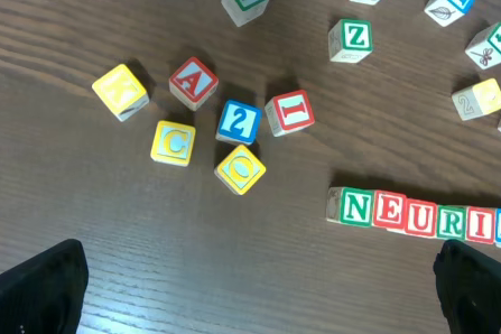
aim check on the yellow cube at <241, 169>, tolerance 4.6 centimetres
No
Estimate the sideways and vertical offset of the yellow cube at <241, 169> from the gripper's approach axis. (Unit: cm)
It's 1.2 centimetres left and 8.2 centimetres down in the gripper's frame.
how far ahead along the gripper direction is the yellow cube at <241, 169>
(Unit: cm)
Estimated 17.6 centimetres.
